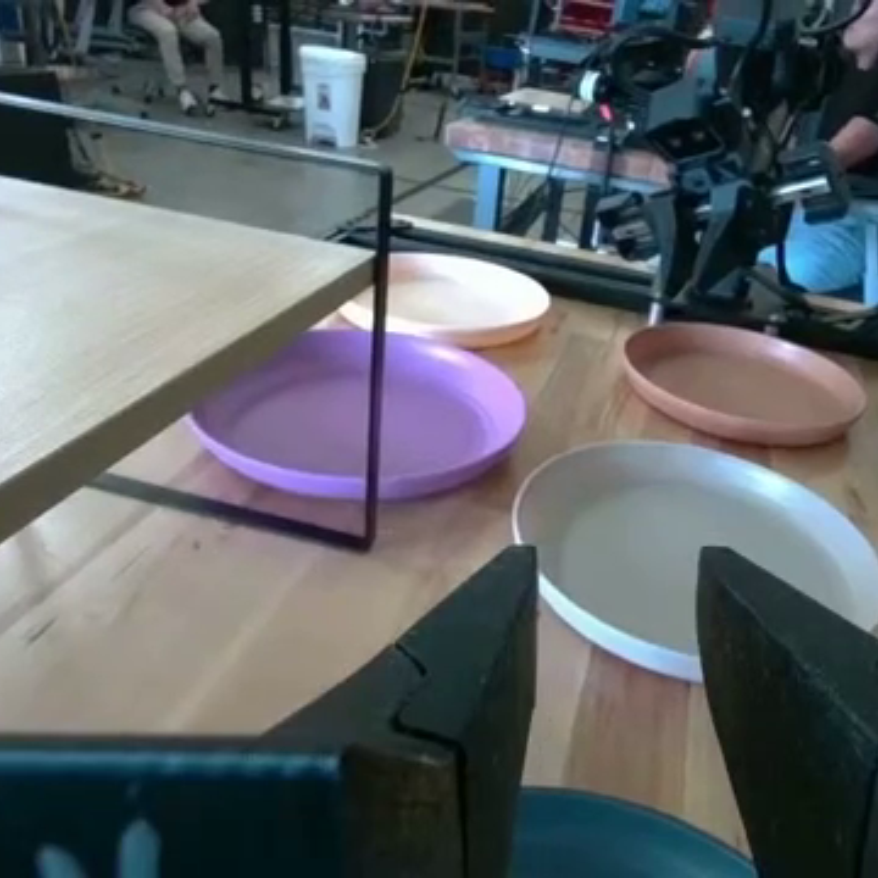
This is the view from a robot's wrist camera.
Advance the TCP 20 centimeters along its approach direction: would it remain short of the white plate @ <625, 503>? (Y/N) Y
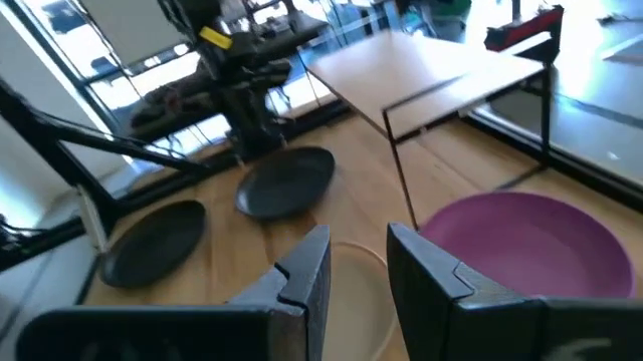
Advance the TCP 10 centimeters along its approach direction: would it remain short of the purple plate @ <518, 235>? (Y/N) Y
